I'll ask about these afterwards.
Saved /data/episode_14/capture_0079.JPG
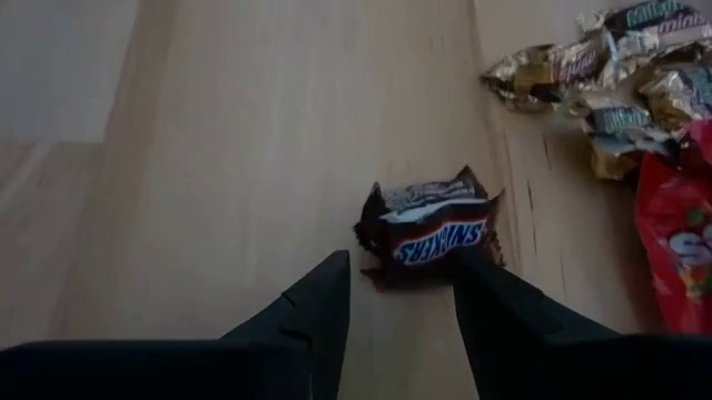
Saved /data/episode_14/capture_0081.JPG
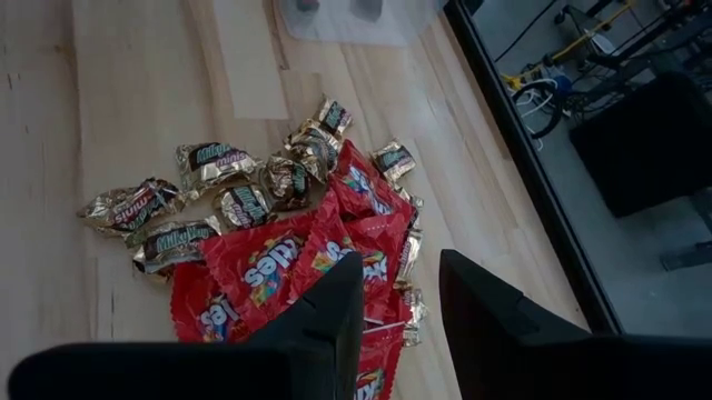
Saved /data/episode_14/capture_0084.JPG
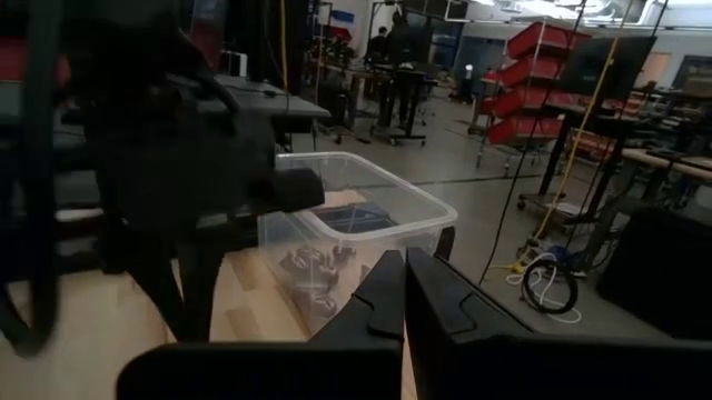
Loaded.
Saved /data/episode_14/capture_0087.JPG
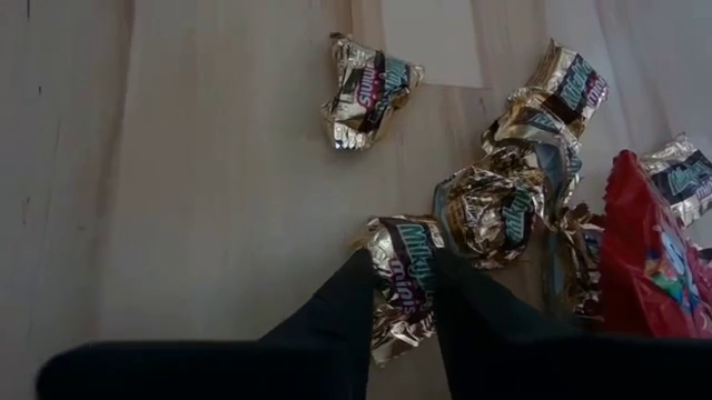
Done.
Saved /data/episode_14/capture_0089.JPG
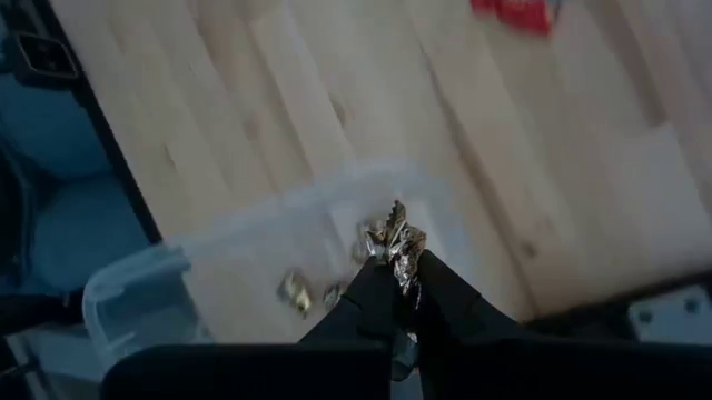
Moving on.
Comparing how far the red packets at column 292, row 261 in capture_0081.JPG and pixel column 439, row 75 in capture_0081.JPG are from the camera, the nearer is the red packets at column 292, row 261 in capture_0081.JPG.
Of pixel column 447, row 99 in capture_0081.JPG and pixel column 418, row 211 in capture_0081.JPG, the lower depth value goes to pixel column 418, row 211 in capture_0081.JPG.
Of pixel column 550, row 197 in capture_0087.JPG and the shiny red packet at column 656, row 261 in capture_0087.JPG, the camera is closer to the shiny red packet at column 656, row 261 in capture_0087.JPG.
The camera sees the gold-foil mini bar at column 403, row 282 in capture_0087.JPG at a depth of 10.7 cm.
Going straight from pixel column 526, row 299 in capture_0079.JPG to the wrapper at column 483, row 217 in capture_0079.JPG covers 3.2 cm.
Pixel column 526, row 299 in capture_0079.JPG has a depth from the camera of 7.1 cm.
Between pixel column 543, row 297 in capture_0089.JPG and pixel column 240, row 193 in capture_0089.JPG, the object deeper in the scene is pixel column 240, row 193 in capture_0089.JPG.
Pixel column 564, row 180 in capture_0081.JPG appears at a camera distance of 203.7 cm.
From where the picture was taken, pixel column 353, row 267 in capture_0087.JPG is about 9.0 cm away.
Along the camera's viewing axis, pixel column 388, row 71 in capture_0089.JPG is 31.2 cm out.
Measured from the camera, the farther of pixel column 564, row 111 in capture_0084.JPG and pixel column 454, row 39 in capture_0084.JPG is pixel column 454, row 39 in capture_0084.JPG.
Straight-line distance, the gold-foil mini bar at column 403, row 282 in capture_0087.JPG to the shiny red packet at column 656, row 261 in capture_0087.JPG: 6.5 cm.
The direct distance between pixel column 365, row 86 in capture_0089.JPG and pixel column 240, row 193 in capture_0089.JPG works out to 16.5 cm.
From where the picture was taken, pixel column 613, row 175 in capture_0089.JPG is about 28.2 cm away.
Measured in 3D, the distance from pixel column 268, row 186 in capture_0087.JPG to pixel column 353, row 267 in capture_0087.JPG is 4.7 cm.
